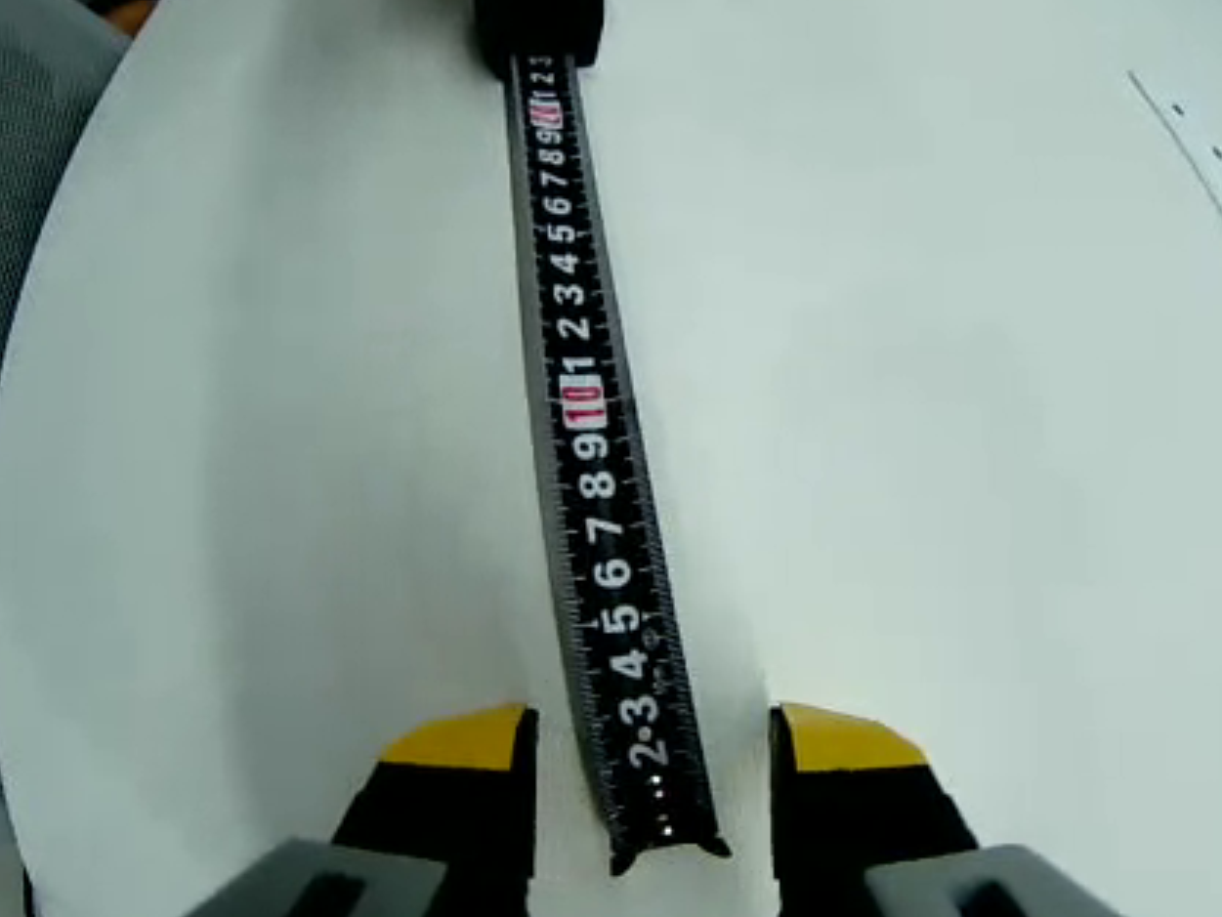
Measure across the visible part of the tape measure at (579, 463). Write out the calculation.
Actual span ≈ 2.3 cm
Edge pixels: (541, 471), (641, 451)
Span in the image = sqrt((641 - 541)^2 + (471 - 451)^2) = 102 px
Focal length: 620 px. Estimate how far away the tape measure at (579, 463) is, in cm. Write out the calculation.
Depth = focal length * actual span / span in the image = 620 * 2.3 / 102 = 14.0 cm
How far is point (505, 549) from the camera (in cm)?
14.0
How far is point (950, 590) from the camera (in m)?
0.141
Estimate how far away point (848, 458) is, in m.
0.151
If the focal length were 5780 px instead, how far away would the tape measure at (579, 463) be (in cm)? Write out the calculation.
Depth = focal length * actual span / span in the image = 5780 * 2.3 / 102 = 130.3 cm
